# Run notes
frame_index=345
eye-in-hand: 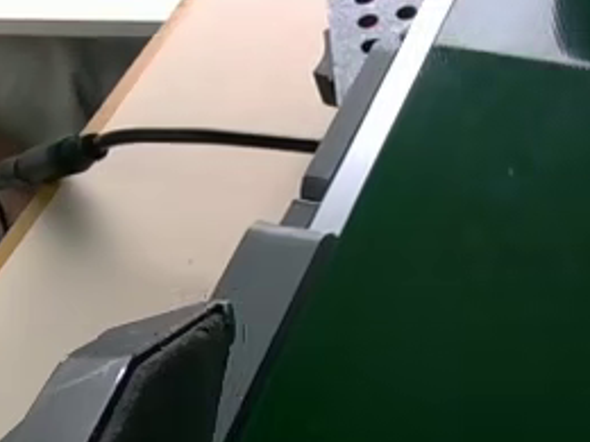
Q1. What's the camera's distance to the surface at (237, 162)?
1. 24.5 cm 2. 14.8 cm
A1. 1

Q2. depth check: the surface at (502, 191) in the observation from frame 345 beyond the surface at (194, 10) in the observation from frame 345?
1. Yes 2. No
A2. 2

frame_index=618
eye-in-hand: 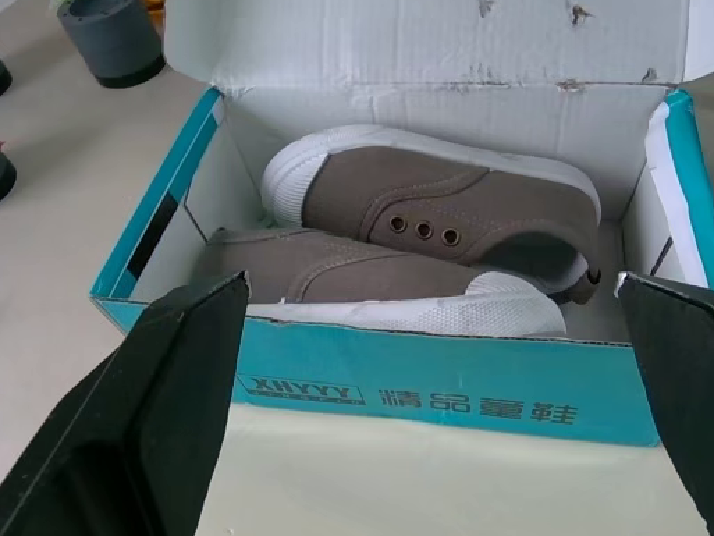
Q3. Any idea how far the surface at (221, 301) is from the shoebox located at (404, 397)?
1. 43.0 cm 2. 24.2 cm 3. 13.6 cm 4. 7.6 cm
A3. 3

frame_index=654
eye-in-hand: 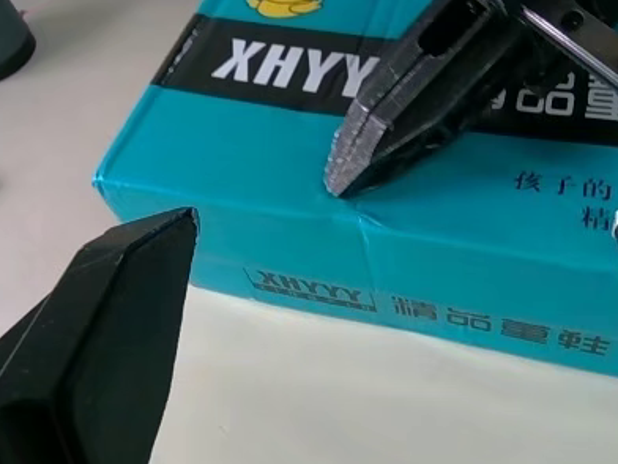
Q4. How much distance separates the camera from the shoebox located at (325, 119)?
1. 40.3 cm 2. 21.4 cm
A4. 2

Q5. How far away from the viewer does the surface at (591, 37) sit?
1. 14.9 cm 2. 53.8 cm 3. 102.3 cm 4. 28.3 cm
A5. 1

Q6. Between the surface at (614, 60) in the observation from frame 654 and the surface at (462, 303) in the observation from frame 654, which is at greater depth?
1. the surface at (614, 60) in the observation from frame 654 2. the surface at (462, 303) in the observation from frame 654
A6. 2

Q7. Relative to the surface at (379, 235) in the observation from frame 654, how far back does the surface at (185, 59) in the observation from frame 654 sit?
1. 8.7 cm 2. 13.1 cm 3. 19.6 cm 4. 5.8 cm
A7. 4

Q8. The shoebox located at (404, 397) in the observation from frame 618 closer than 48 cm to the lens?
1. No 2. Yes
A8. 2

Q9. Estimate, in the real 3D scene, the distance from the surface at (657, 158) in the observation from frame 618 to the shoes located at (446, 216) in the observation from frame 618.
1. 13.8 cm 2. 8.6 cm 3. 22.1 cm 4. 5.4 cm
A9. 2

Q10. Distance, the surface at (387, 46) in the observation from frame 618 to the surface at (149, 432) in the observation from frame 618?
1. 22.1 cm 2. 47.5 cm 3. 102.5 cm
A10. 1

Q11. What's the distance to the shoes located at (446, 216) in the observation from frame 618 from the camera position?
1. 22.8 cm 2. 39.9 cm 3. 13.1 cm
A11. 1

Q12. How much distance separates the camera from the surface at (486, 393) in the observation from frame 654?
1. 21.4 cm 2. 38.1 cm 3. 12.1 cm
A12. 1

